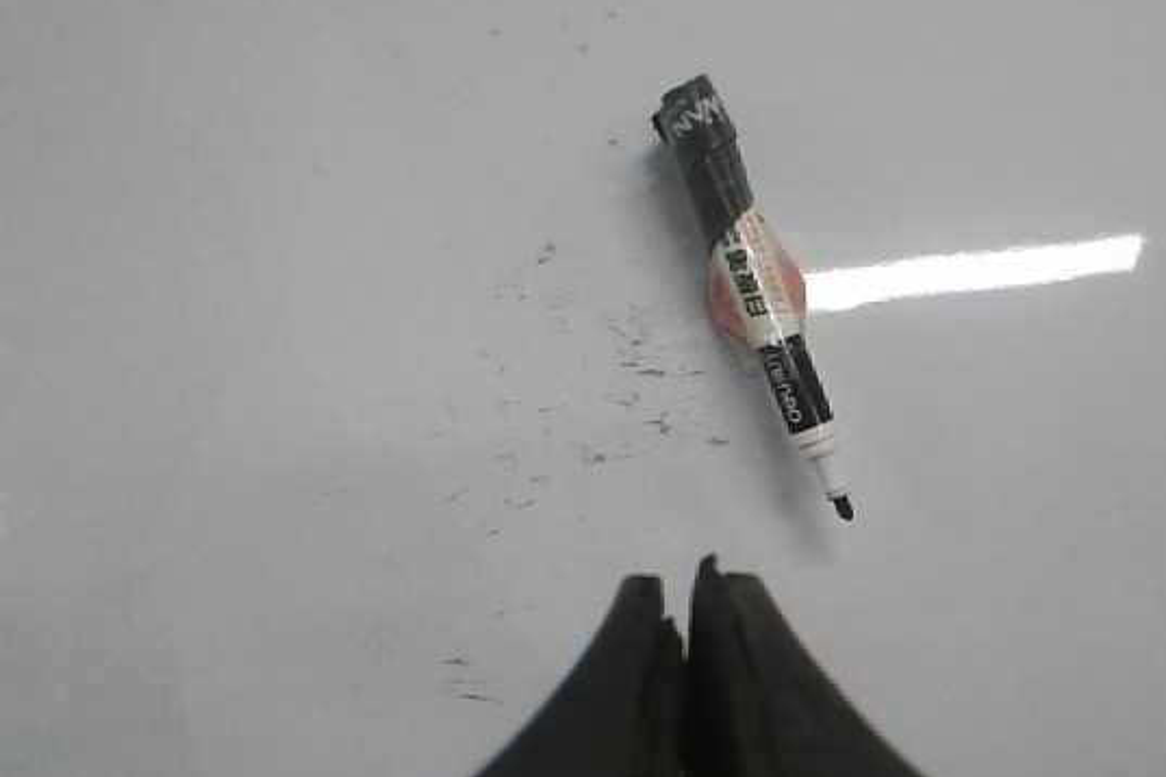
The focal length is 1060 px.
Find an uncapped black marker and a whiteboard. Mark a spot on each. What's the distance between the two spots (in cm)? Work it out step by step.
Uncapped black marker: pixel (761, 307), depth ≈ 31.2 cm
Whiteboard: pixel (263, 263), depth ≈ 34.1 cm
Gap in the image plane ≈ 15.8 cm
Depth gap = 34.1 - 31.2 = 2.9 cm
Straight-line distance = √(gap in the image plane² + depth gap²) = √(15.8² + 2.9²) = 16.1 cm
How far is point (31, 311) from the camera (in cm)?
34.4
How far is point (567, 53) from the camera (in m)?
0.34
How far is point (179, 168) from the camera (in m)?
0.34
